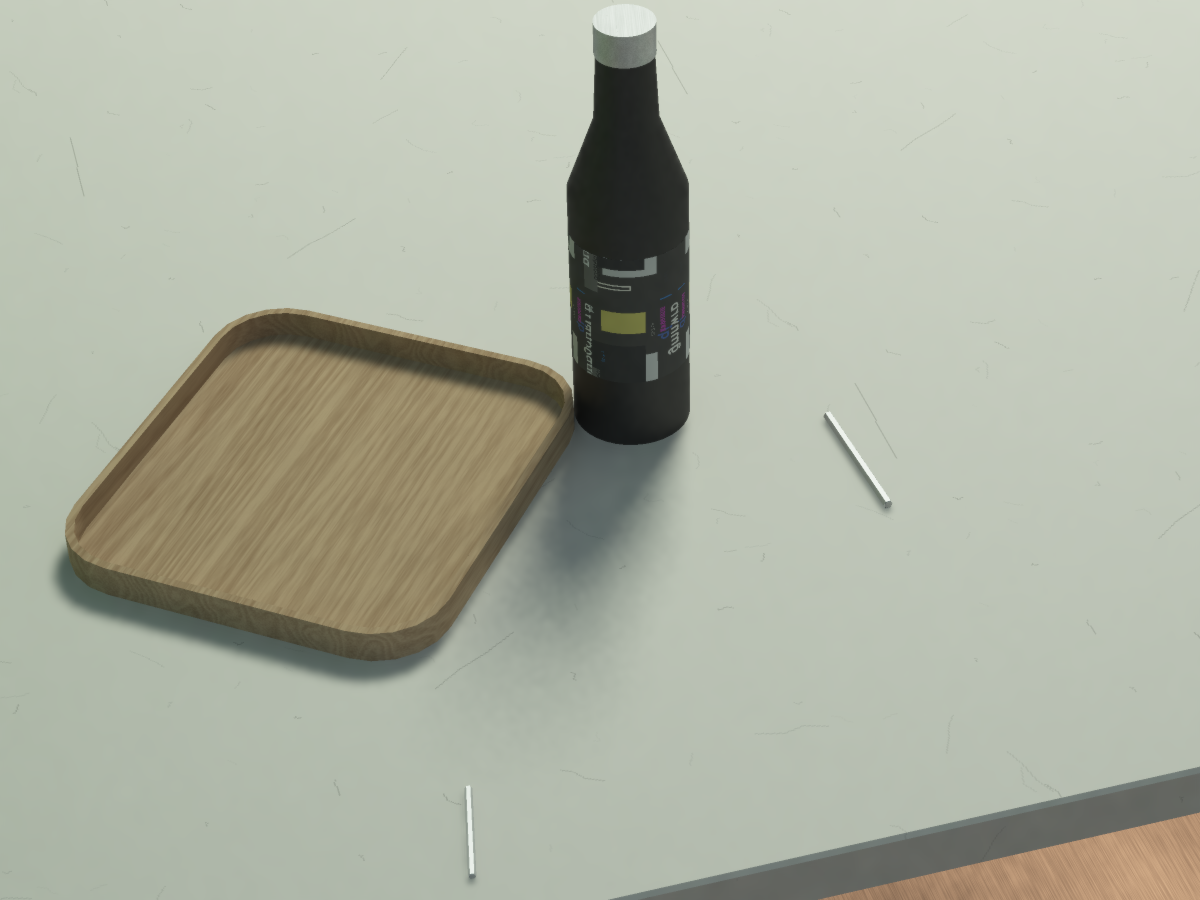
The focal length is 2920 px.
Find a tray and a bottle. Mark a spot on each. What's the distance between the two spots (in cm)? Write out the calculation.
Tray: at (324, 483), depth: about 146.7 cm
Bottle: at (628, 247), depth: about 141.3 cm
Offset in the image plane: about 19.0 cm
Depth offset = 146.7 - 141.3 = 5.4 cm
Straight-line distance = sqrt(offset in the image plane^2 + depth offset^2) = sqrt(19.0^2 + 5.4^2) = 19.8 cm
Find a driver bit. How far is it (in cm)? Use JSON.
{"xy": [858, 460], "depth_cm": 147.0}
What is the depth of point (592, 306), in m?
1.443
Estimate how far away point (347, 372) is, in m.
1.538
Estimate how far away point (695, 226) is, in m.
1.641
